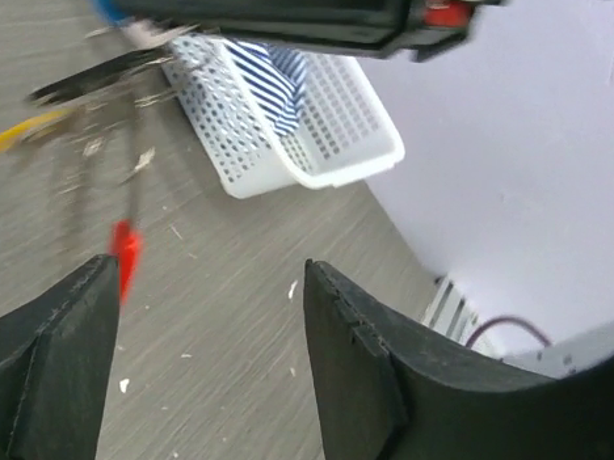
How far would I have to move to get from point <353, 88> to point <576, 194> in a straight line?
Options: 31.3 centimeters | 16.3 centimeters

31.3 centimeters

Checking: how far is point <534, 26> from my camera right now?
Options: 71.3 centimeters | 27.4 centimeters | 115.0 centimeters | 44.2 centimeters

71.3 centimeters

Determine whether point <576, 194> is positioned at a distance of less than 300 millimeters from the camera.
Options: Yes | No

No

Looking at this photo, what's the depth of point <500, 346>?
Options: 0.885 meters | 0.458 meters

0.885 meters

